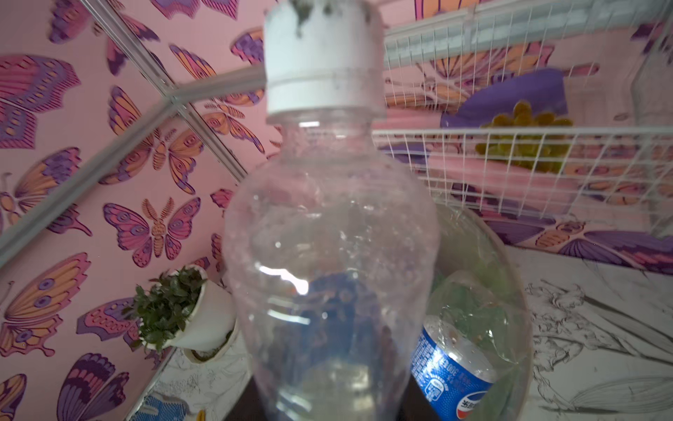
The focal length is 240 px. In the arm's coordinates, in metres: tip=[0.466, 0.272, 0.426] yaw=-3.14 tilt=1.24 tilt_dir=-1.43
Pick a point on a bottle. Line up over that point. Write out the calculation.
Bottle: at (344, 342)
Spot straight below the gripper: (427, 418)
Offset right in the image ≈ 0.016 m (measured in the arm's xy plane; from this camera angle, the point appears left of the landing spot)
Offset up in the image ≈ -0.009 m (measured in the arm's xy plane; from this camera angle, the point appears above the landing spot)
Image right, in the arm's axes = (cos(yaw), sin(yaw)) = (cos(-3.14), sin(-3.14)) = (-1.000, -0.002)
Image up, in the arm's axes = (-sin(yaw), cos(yaw)) = (0.002, -1.000)
Move = offset right × image right + offset up × image up = 0.016 × (-1.000, -0.002) + (-0.009) × (0.002, -1.000) = (-0.016, 0.009) m
Goal = tip + move = (0.466, 0.272) + (-0.016, 0.009) = (0.450, 0.281) m
Distance to move = √((-0.016)² + 0.009²) = 0.018 m
Lined up before moving (within 0.02 m)? 0.018 < 0.02, so yes
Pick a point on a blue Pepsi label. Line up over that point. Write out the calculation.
Blue Pepsi label: at (454, 391)
Spot straight below the gripper: (427, 418)
Offset right in the image ≈ 0.043 m
Offset up in the image ≈ -0.003 m
Image right, in the arm's axes = (cos(yaw), sin(yaw)) = (cos(-3.14), sin(-3.14)) = (-1.000, -0.002)
Image up, in the arm's axes = (-sin(yaw), cos(yaw)) = (0.002, -1.000)
Move = offset right × image right + offset up × image up = 0.043 × (-1.000, -0.002) + (-0.003) × (0.002, -1.000) = (-0.043, 0.003) m
Goal = tip + move = (0.466, 0.272) + (-0.043, 0.003) = (0.423, 0.275) m
Distance to move = √((-0.043)² + 0.003²) = 0.043 m
Lined up before moving (within 0.02 m)? 0.043 ≥ 0.02, so no
